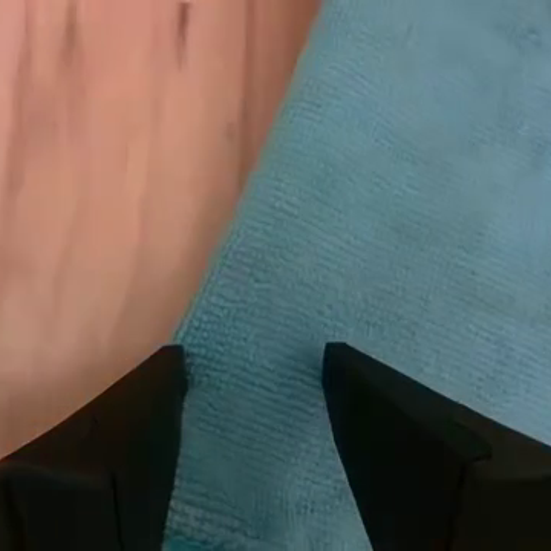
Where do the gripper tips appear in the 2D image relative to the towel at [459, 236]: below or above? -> below
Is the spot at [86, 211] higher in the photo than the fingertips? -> yes
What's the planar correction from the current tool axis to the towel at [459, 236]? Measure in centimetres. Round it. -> right: 5, up: 2
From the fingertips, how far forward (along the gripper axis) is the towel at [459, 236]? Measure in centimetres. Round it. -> 2
